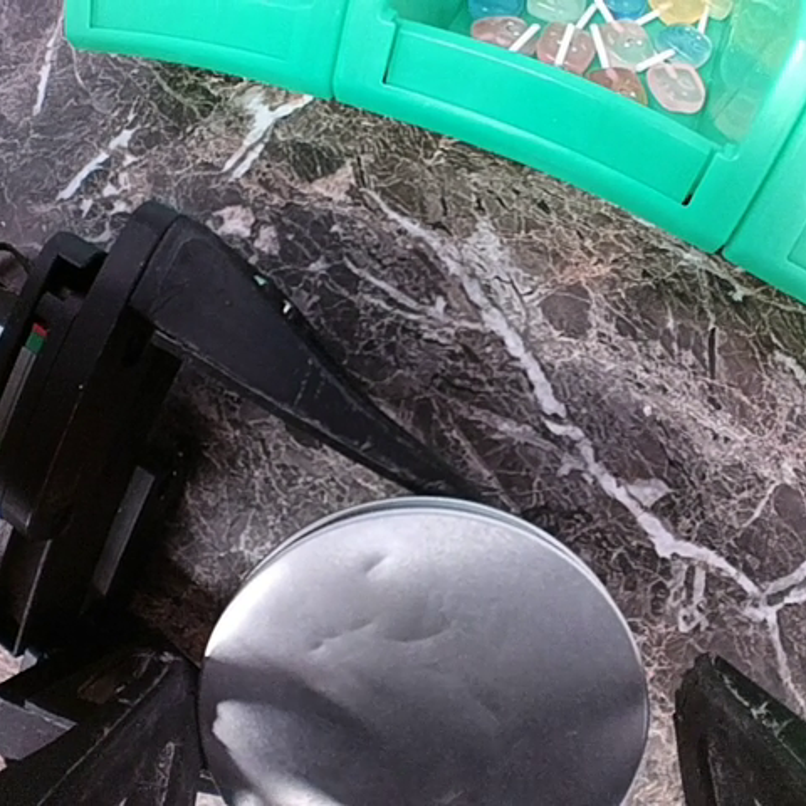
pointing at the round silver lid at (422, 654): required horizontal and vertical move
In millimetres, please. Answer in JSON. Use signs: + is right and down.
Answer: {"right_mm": -3, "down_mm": -11}
